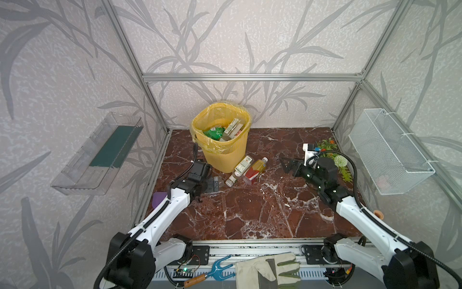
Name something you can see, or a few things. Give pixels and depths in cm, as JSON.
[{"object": "white green work glove", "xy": [268, 272], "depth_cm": 70.5}]
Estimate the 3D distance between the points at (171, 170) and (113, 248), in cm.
64.4
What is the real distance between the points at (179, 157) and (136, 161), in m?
0.23
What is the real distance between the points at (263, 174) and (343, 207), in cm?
50.2
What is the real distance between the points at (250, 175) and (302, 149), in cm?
32.5
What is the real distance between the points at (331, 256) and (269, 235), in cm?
25.6
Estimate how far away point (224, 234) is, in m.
0.81
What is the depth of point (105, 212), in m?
0.74
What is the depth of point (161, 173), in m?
1.01
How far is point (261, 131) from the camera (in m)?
1.22
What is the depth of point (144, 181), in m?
1.02
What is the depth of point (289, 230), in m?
0.82
